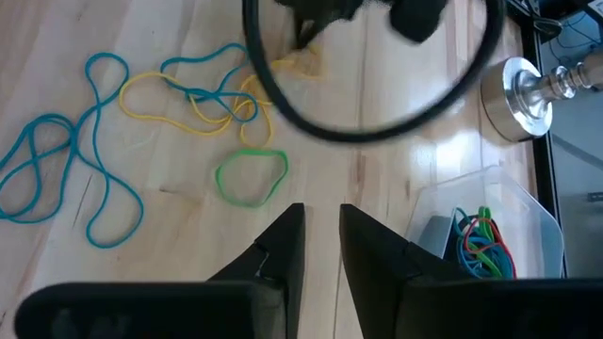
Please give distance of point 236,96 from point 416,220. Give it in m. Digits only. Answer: 0.233
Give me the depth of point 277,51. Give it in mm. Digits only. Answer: 300
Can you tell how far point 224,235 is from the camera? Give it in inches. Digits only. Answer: 9.5
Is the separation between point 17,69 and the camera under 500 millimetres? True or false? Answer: True
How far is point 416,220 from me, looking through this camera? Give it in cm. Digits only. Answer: 34.1
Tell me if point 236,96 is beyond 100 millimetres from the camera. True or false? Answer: True
